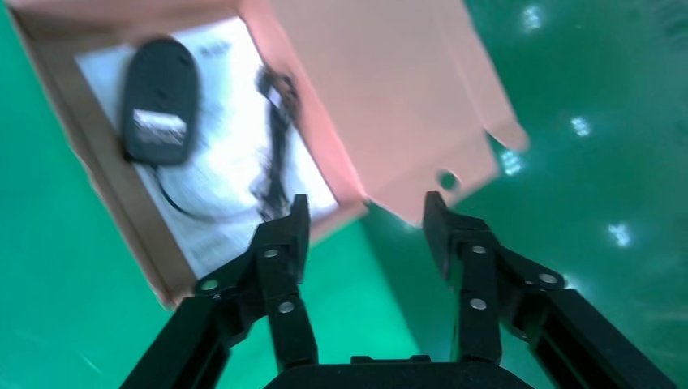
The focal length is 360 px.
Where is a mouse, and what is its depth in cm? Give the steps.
Location: (161, 96)
Edges: (154, 167), (167, 37)
Apparent span = √((167 − 154)² + (167 − 37)²) = 131 px
True span ≈ 11.8 cm
Depth = focal length × true span ÷ apparent span = 360 × 11.8 ÷ 131 = 32.4 cm
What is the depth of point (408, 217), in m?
0.34
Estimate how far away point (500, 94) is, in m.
0.43
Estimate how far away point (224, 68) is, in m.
0.34
